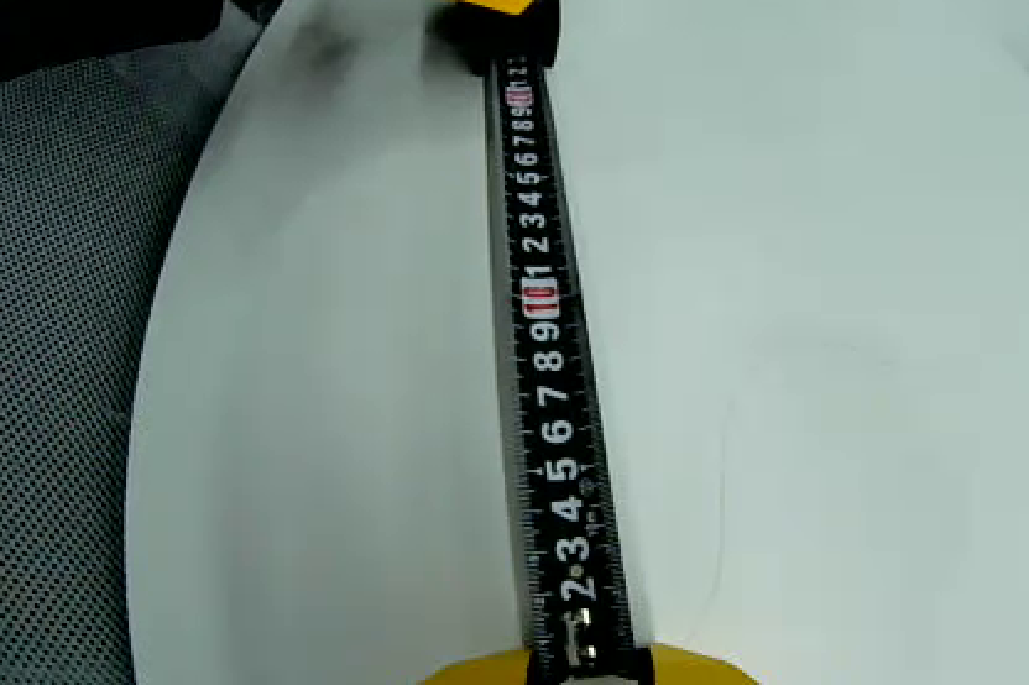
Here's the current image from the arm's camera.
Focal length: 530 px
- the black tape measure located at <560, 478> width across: 0.9 inches
